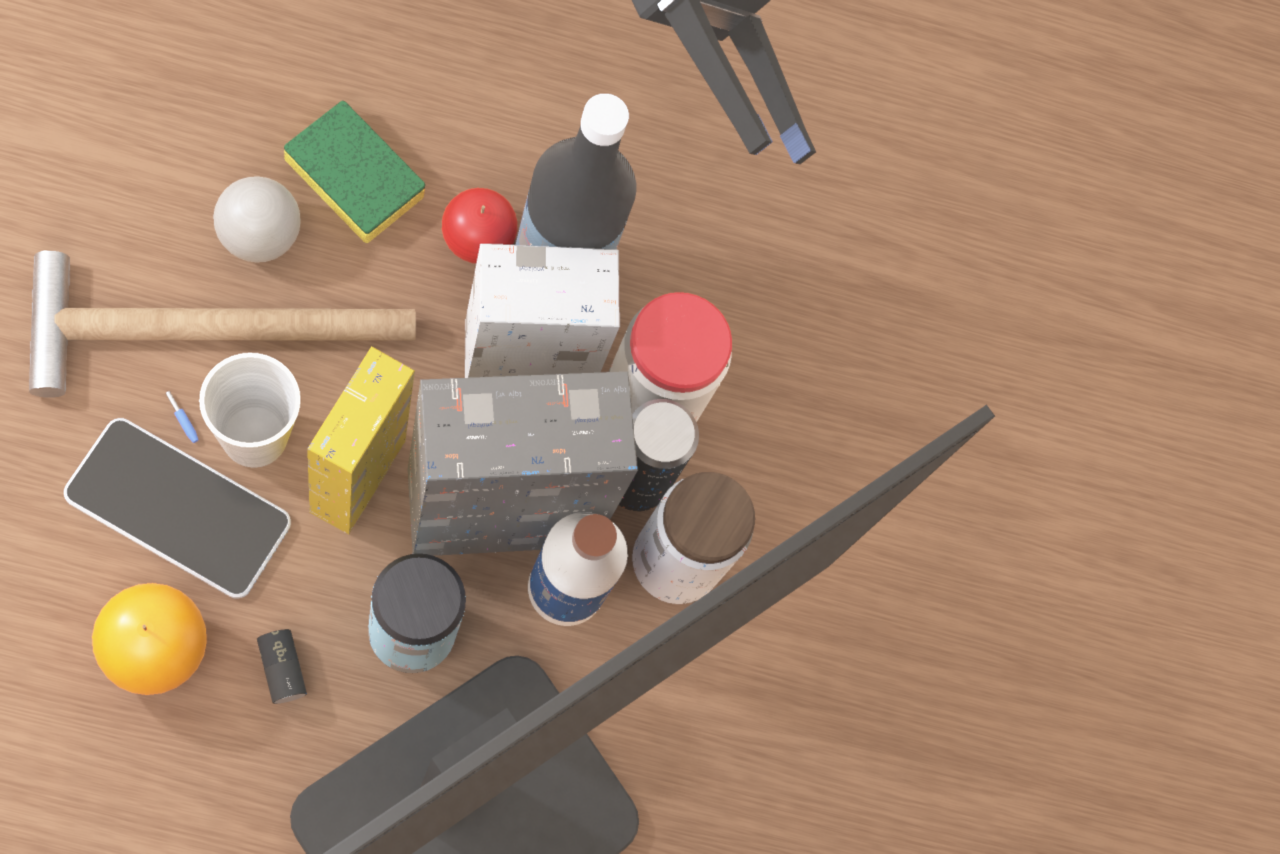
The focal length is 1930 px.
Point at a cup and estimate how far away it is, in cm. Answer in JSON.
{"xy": [250, 407], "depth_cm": 149.8}
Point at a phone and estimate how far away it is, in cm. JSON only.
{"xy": [178, 508], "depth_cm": 146.3}
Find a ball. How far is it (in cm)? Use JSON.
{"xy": [257, 219], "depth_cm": 148.0}
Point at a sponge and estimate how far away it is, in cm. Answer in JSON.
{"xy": [354, 171], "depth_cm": 154.6}
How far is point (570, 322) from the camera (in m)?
1.391
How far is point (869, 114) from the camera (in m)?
1.661
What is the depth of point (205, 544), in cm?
145.8
